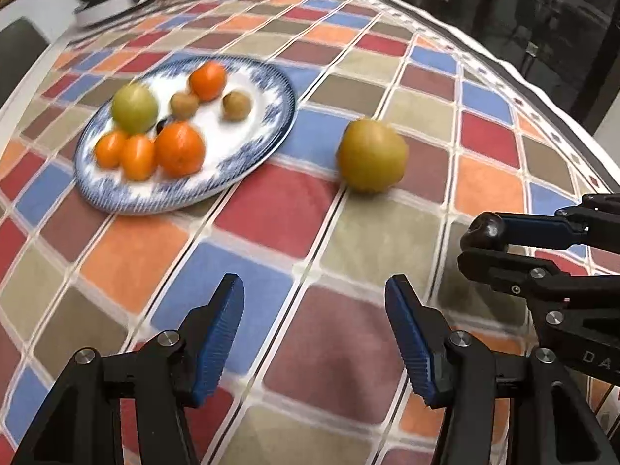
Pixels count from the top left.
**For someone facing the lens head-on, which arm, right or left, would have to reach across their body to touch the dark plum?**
Right

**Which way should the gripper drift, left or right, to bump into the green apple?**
Left

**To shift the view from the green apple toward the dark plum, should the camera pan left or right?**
Right

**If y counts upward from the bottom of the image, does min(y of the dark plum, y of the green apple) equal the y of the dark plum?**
Yes

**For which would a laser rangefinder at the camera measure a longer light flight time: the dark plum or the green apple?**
The green apple

